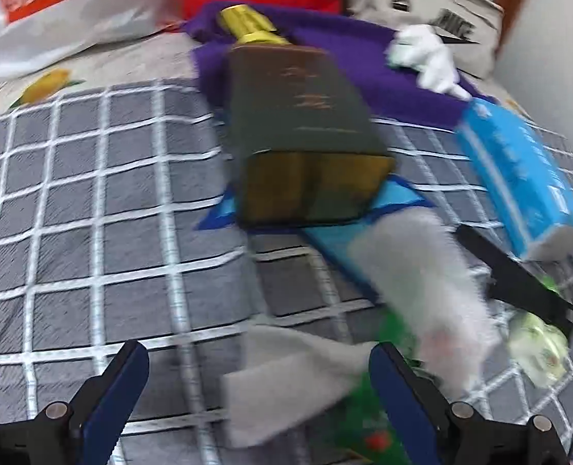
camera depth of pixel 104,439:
5.9 centimeters
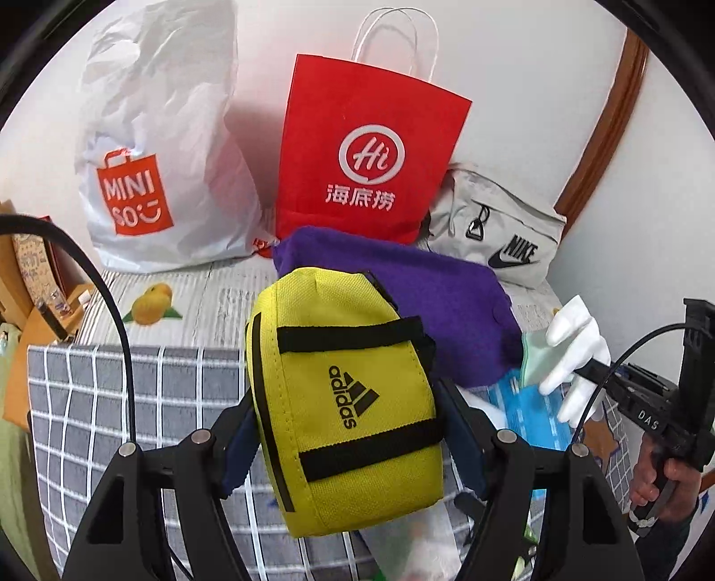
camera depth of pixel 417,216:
39.8 centimeters
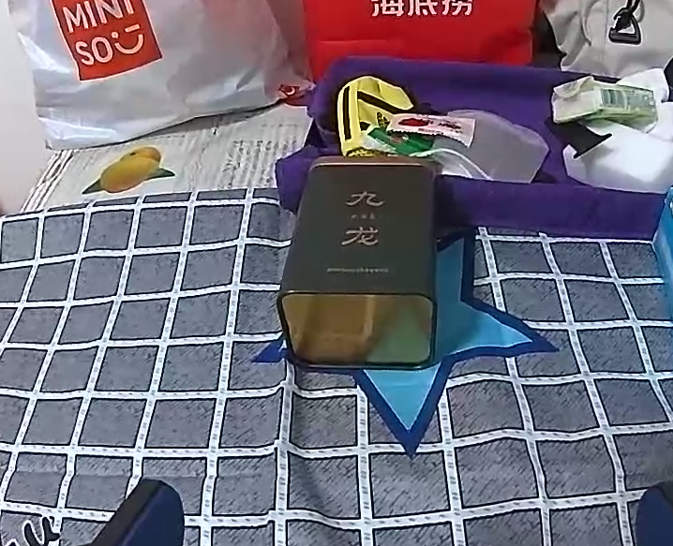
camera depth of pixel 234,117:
54.8 centimeters
